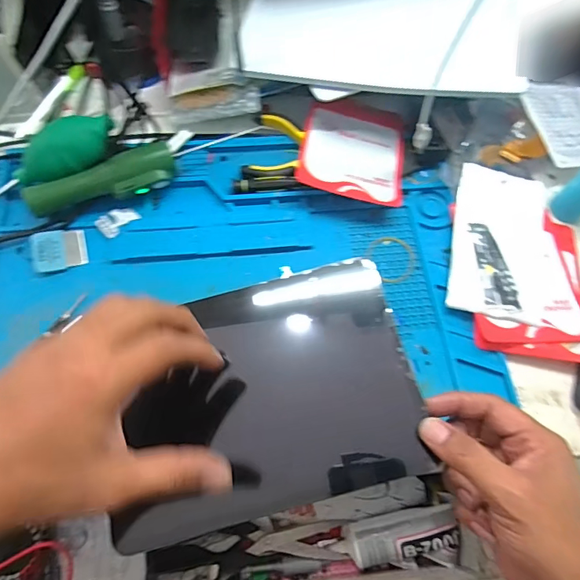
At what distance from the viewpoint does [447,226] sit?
440 millimetres

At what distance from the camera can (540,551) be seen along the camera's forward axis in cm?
25.0

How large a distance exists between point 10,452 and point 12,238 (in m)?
0.267

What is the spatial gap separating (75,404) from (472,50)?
45.7cm

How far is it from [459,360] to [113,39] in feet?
1.508

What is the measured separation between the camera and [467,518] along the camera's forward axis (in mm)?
316

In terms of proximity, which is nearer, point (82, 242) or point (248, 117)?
point (82, 242)

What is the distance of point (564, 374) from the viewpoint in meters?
0.384

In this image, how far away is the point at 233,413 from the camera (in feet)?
2.481

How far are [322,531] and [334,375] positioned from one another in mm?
342

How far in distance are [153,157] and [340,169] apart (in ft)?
0.597

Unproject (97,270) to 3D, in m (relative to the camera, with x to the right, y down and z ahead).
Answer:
(-0.178, -0.018, 0.405)

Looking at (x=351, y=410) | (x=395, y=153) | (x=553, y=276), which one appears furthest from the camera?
(x=351, y=410)

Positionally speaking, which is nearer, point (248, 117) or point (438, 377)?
point (438, 377)

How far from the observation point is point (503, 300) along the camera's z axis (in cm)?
40.6

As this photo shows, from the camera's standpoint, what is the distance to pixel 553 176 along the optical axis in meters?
0.486

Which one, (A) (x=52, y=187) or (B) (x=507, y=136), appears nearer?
(A) (x=52, y=187)

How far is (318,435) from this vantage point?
0.733 metres

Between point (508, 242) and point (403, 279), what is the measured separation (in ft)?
0.368

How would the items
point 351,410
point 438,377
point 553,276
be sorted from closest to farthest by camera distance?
1. point 438,377
2. point 553,276
3. point 351,410

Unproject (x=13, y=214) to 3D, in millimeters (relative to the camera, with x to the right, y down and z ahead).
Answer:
(-266, -73, 421)

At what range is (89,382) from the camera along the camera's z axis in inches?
9.04

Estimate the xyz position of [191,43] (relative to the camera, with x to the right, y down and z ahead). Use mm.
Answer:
(-101, -254, 450)
